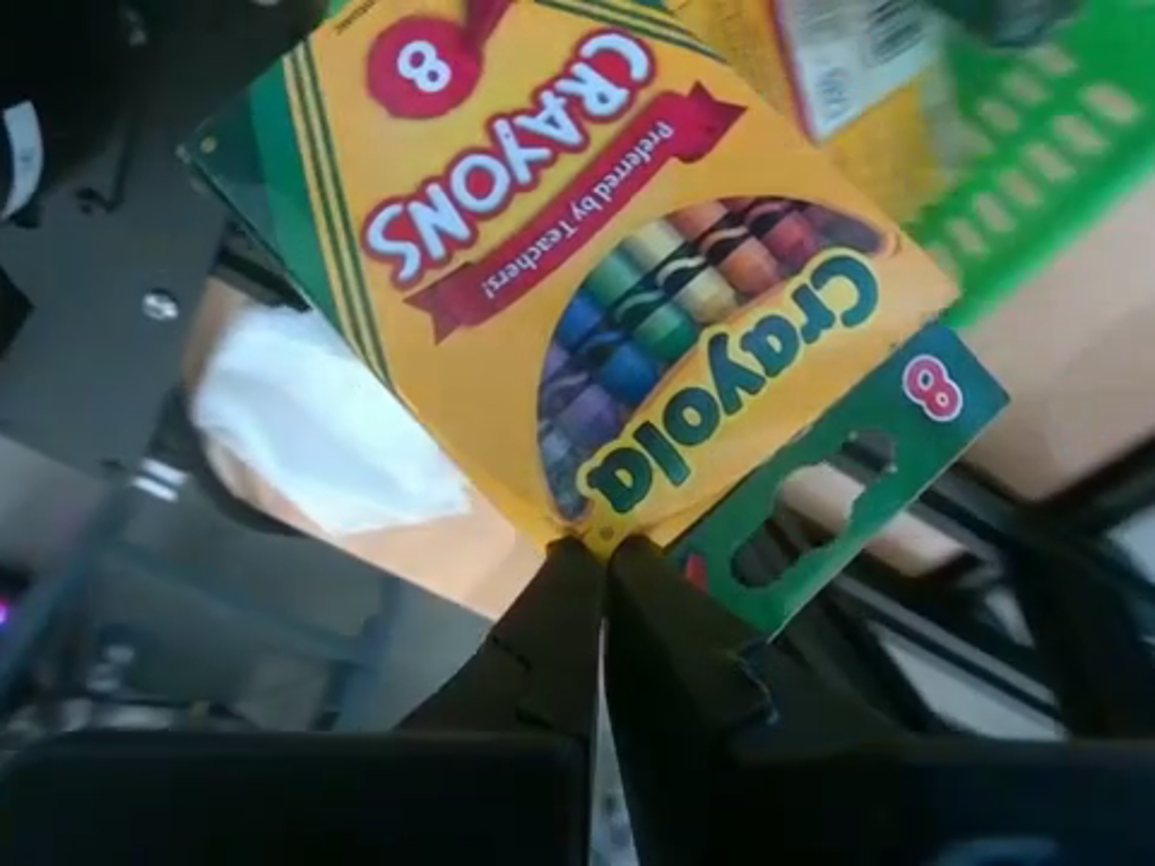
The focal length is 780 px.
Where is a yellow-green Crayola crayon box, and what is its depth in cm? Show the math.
Pixel: (571, 236)
Endpoints: (387, 387), (733, 73)
Span in pixels = sqrt((733 - 387)**2 + (387 - 73)**2) = 467 px
Actual span ~ 6.0 cm
Distance = focal length * actual span / span in pixels = 780 * 6.0 / 467 = 10.0 cm
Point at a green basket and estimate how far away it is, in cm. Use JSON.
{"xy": [1084, 107], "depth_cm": 15.3}
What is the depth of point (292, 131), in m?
0.100
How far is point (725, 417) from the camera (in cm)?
10.0
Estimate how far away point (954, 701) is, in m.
0.289
